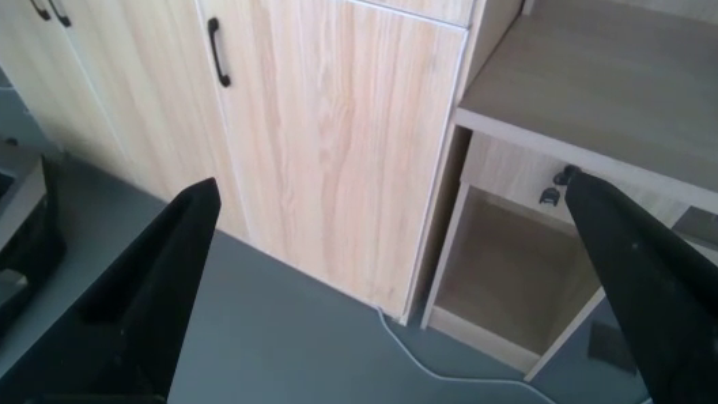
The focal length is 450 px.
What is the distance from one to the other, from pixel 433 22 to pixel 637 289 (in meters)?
0.500

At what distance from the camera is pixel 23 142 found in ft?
4.619

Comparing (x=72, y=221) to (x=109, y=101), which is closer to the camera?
(x=109, y=101)

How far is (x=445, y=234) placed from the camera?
895mm

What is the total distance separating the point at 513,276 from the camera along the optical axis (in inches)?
41.63

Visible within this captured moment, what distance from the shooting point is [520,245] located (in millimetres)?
1113

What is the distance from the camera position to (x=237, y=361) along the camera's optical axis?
1.018m

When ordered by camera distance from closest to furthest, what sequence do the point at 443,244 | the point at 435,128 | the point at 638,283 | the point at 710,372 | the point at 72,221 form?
the point at 710,372
the point at 638,283
the point at 435,128
the point at 443,244
the point at 72,221

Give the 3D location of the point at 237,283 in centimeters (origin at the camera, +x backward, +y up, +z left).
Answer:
(-114.4, -21.5, 31.5)

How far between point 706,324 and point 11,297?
129.4 centimetres

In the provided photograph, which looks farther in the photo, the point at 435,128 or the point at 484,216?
the point at 484,216

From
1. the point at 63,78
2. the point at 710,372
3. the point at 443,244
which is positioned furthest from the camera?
the point at 63,78

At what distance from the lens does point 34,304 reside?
3.579ft

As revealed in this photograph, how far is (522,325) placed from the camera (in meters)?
0.984

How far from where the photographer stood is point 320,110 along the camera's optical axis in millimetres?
717

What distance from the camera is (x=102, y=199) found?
4.260 feet

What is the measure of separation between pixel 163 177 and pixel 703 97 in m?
1.099

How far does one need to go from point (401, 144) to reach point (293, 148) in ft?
0.726

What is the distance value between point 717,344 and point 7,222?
4.129ft

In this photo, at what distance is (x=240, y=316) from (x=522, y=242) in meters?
0.726

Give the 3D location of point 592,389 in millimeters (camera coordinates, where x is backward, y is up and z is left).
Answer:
(-1005, -426, -527)

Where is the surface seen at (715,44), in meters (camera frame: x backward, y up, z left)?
(-0.723, 0.251, -0.566)
